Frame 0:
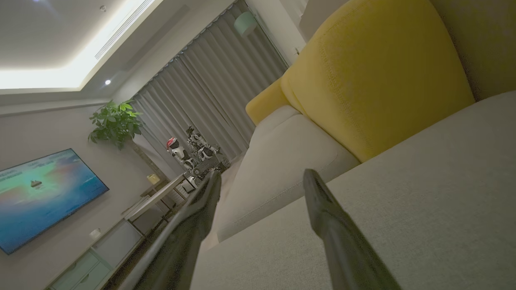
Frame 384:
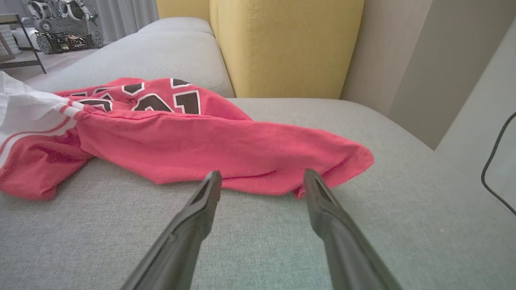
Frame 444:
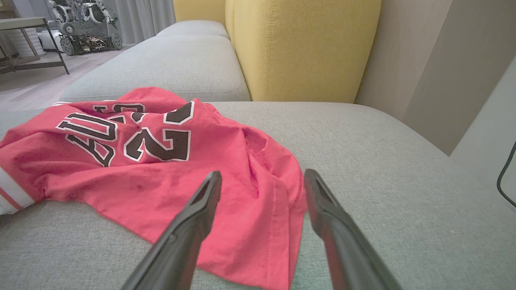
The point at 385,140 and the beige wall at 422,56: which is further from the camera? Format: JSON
{"value": "beige wall at 422,56"}
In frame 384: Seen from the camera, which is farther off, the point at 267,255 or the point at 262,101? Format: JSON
{"value": "point at 262,101"}
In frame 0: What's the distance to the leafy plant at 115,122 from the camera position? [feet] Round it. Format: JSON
{"value_ft": 10}
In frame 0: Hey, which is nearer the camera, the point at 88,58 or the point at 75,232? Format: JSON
{"value": "point at 75,232"}
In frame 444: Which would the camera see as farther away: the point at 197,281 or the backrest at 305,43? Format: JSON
{"value": "backrest at 305,43"}
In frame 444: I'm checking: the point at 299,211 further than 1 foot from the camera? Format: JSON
{"value": false}
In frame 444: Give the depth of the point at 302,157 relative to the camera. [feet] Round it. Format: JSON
{"value_ft": 1}
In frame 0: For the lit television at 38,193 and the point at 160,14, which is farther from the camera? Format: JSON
{"value": "point at 160,14"}
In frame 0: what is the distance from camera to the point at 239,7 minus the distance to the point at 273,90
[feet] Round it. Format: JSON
{"value_ft": 2}
